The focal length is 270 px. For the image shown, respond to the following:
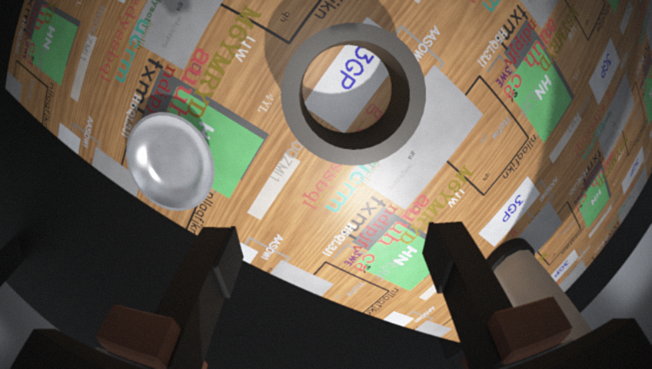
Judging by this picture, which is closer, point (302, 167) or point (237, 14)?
point (237, 14)

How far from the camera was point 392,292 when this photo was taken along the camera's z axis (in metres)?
0.33

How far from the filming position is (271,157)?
0.24 meters

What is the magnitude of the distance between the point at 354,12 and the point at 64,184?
1992mm

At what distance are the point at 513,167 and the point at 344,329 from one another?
1.85 m

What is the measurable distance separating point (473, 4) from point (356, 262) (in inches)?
11.61

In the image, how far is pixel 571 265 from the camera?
0.35 m

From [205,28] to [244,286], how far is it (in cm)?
159.2

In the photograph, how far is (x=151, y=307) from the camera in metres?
1.65

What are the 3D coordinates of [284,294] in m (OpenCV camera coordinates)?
(-0.260, 0.679, 1.563)

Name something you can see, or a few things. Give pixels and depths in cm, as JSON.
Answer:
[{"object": "bowl", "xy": [170, 161], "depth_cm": 23.2}]

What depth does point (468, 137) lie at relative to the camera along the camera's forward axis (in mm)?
238

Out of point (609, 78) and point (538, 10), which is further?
point (609, 78)

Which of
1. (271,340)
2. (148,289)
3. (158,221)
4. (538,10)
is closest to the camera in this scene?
(538,10)

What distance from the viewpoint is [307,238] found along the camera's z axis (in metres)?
0.28

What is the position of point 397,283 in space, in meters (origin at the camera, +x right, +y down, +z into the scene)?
(0.090, 0.125, 0.317)

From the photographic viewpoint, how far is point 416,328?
37.0cm

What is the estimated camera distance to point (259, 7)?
18.2 centimetres
